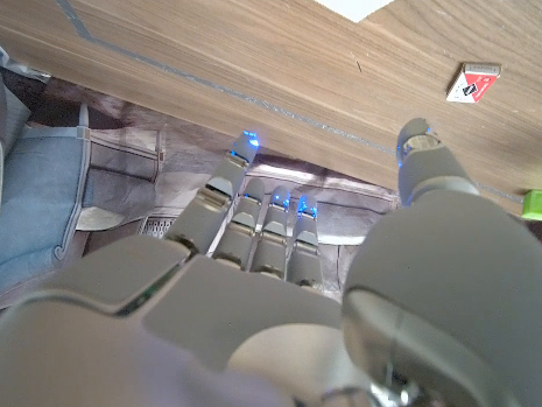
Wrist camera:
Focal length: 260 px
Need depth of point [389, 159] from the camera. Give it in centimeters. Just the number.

59.8

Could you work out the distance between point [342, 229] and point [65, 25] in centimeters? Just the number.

75.6

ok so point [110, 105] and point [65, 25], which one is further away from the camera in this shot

point [110, 105]

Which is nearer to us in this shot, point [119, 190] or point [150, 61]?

point [150, 61]

